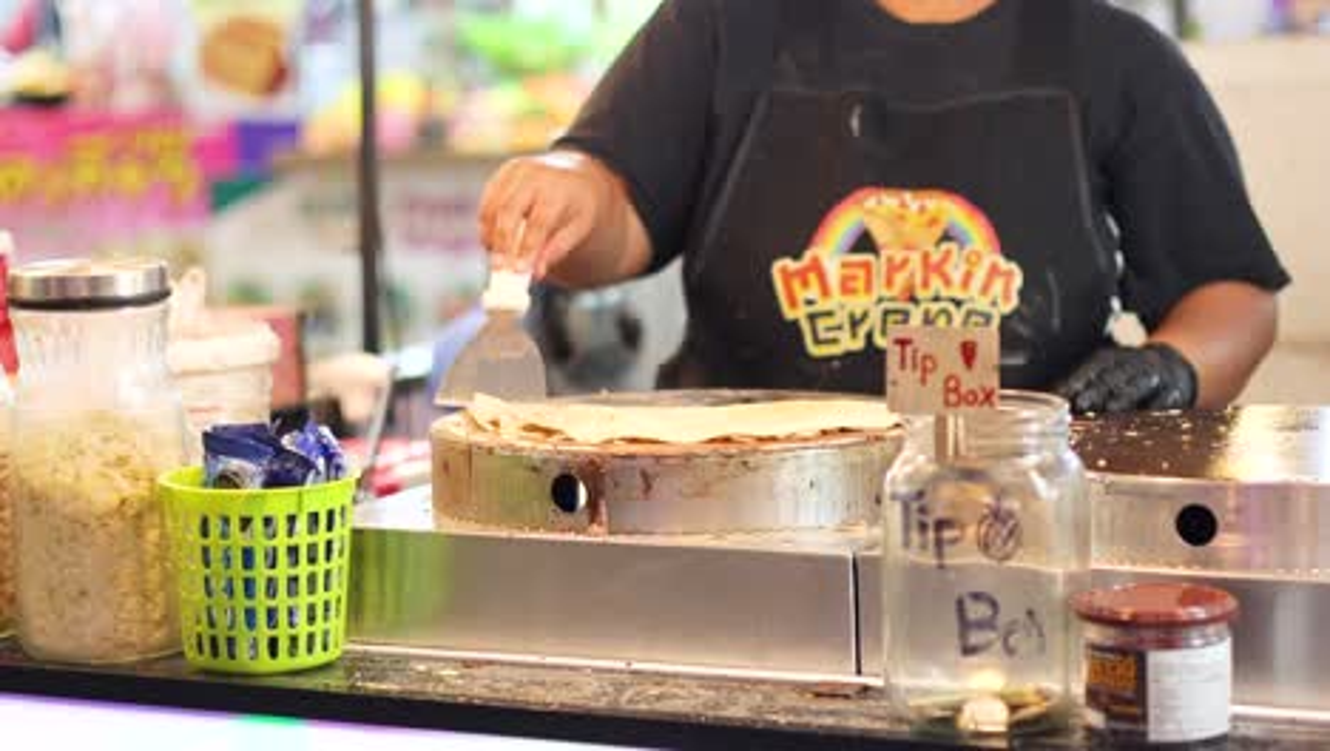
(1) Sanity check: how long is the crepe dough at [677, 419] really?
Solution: I'd guess 1 foot.
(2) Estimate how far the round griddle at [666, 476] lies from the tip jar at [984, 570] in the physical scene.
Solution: Somewhere around 1 foot.
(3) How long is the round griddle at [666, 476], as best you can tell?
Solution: Roughly 1 foot.
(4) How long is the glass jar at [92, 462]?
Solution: My estimate is 1 foot.
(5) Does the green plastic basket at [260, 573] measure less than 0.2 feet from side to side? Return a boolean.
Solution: False
